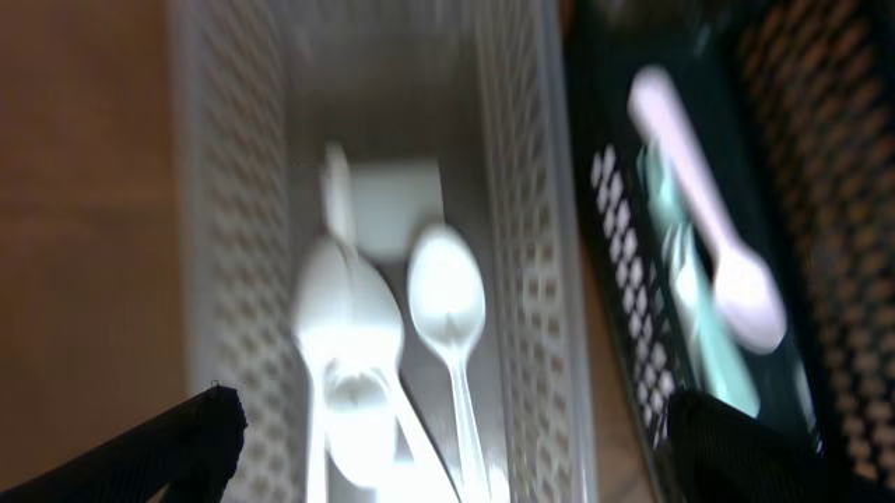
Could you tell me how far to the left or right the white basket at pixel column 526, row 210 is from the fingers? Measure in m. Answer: right 0.041 m
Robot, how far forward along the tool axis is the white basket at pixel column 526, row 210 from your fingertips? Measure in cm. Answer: approx. 16.0 cm
